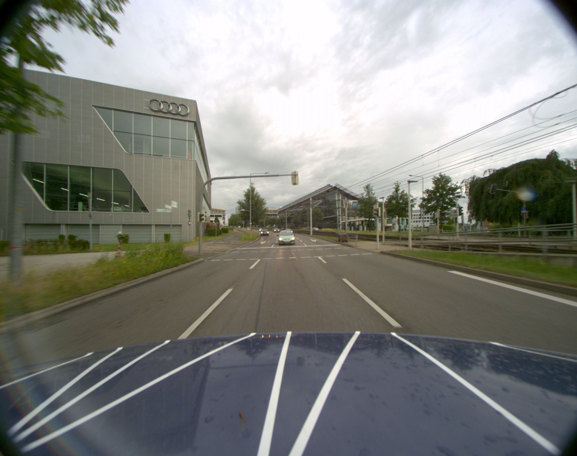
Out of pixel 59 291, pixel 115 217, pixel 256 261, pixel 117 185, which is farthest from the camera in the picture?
pixel 117 185

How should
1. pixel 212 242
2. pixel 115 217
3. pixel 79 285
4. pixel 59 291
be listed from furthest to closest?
1. pixel 115 217
2. pixel 212 242
3. pixel 79 285
4. pixel 59 291

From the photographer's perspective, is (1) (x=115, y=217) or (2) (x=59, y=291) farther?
(1) (x=115, y=217)

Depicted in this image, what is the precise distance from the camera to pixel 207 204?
60783mm

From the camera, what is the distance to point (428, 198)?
3576 centimetres

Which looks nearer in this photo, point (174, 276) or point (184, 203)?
point (174, 276)

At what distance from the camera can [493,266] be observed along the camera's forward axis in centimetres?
671

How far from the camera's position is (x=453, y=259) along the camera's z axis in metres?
8.14

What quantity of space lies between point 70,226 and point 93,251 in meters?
22.7

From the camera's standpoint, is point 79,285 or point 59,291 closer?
point 59,291

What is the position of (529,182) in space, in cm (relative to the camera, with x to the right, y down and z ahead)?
(2979, -589, 2522)

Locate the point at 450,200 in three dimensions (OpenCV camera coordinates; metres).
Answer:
(28.04, -5.10, 35.25)

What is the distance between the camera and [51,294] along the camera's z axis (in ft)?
16.0

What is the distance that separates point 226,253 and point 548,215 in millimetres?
34359

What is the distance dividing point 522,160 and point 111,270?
4368 centimetres

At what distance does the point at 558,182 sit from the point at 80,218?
2392 inches

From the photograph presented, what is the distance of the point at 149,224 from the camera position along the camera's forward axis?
3137 cm

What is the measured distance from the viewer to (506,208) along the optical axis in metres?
26.1

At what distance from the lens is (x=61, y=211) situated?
2808 cm

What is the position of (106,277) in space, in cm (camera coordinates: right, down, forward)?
(-573, 148, 633)

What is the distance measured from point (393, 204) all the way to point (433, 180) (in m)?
9.78

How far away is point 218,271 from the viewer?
8755 mm

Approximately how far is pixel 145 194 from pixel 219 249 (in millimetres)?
22003
